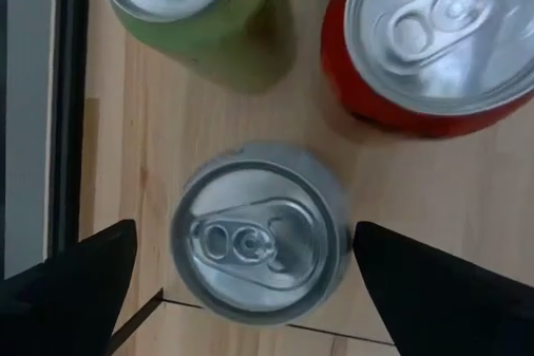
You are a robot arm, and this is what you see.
offset from gripper axis to the green aluminium drink can at (x=220, y=26) ... 1.0 cm to the left and 6.4 cm up.
approach-axis distance from the jaw tips to the green aluminium drink can at (x=220, y=26) ... 2.9 cm.
